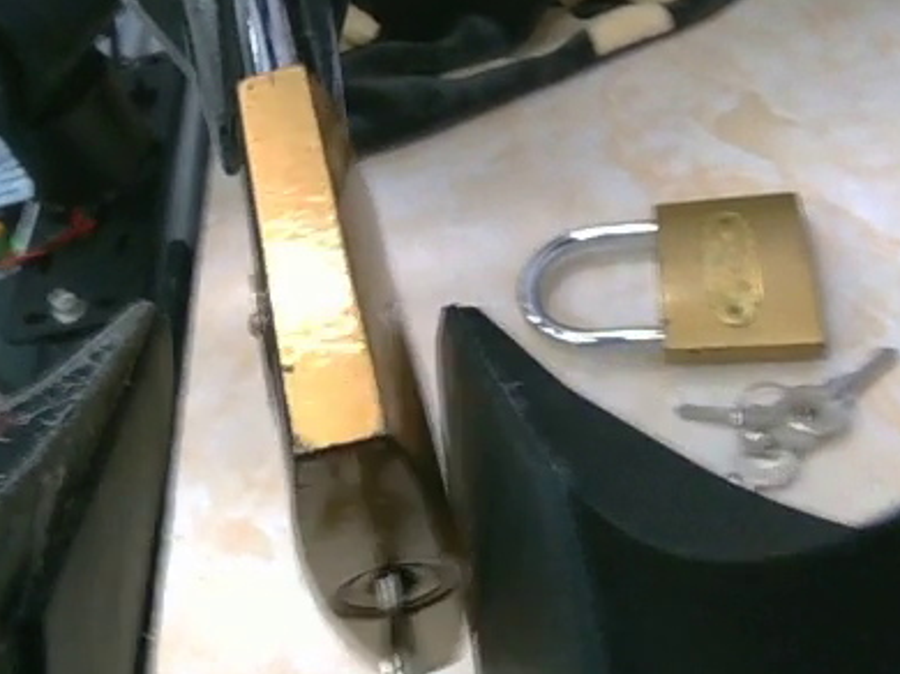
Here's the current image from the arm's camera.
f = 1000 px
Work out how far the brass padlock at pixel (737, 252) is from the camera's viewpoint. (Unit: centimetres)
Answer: About 34.4 cm
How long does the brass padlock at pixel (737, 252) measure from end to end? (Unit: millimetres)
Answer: About 100 mm
